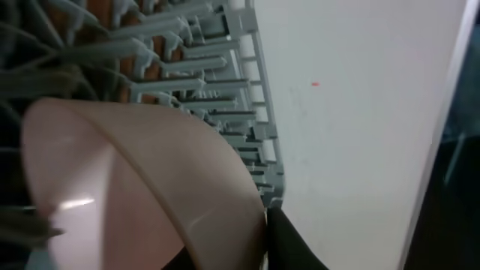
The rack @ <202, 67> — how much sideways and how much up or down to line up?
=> 45 mm left, 18 mm up
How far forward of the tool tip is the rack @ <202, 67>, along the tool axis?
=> 217 mm
